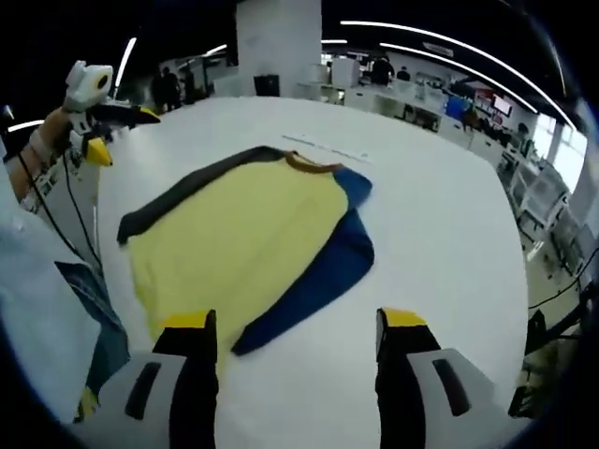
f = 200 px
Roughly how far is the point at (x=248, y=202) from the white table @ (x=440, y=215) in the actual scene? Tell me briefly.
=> About 35.1 cm apart.
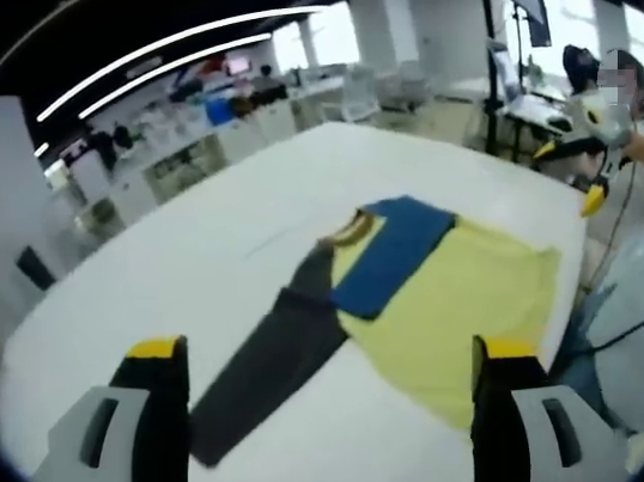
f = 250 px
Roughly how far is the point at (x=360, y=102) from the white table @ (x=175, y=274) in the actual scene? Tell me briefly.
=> About 229.0 cm apart.
